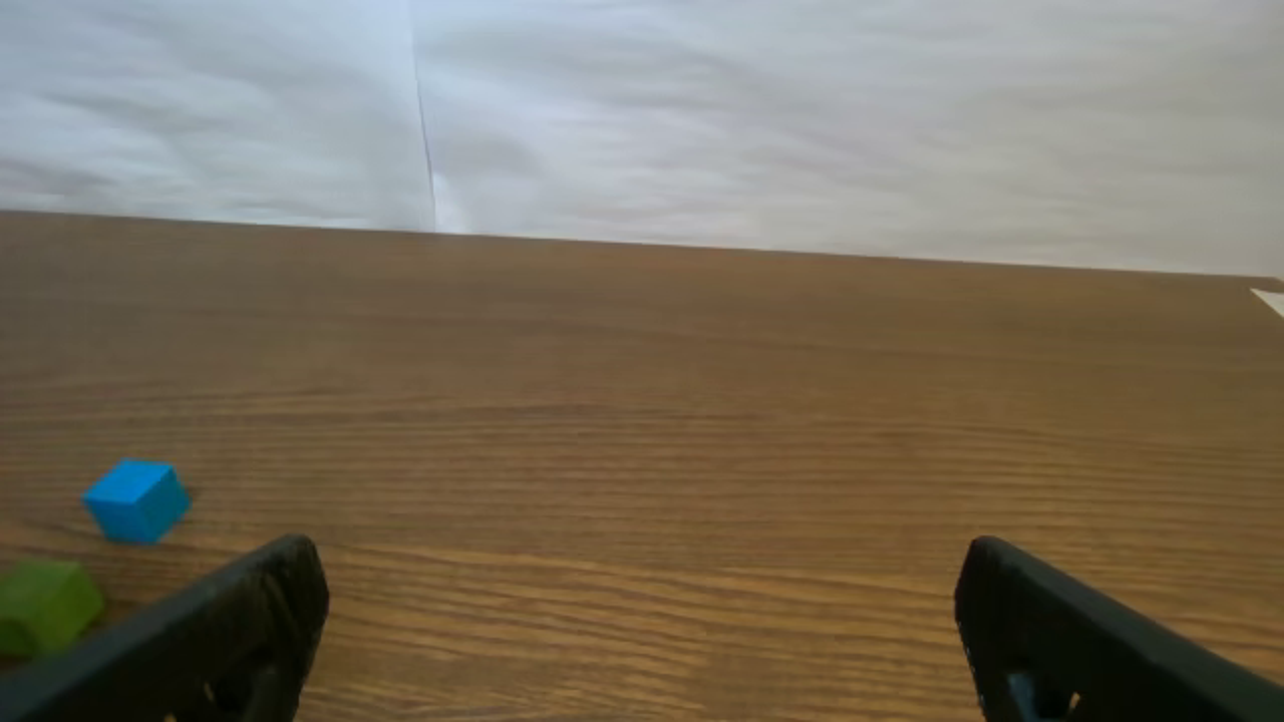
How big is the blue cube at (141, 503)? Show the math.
Physical span: about 4.0 cm
Edges: (113, 469), (166, 535)
Apparent span = sqrt((166 - 113)^2 + (535 - 469)^2) = 85 px
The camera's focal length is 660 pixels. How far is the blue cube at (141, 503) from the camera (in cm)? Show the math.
Depth = focal length * physical span / apparent span = 660 * 4.0 / 85 = 31.1 cm
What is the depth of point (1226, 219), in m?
0.588
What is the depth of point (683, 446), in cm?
38.7
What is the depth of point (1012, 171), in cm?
57.7
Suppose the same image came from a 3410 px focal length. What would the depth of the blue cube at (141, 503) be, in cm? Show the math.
Depth = focal length * physical span / apparent span = 3410 * 4.0 / 85 = 160.5 cm
